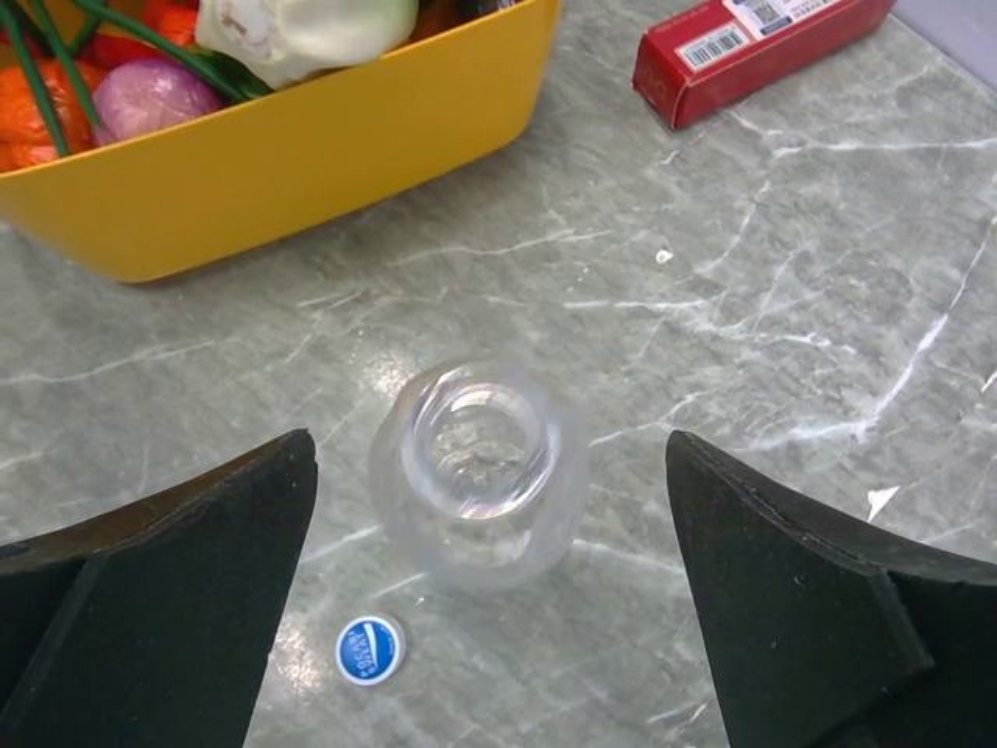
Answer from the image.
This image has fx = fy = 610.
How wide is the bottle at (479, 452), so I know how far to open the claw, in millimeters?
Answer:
113
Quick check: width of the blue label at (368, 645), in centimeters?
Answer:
2.5
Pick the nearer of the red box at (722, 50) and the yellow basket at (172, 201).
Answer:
yellow basket
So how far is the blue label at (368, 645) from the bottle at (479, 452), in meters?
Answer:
0.105
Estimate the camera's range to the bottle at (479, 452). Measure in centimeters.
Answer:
32.1
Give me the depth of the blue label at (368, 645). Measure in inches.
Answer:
10.8
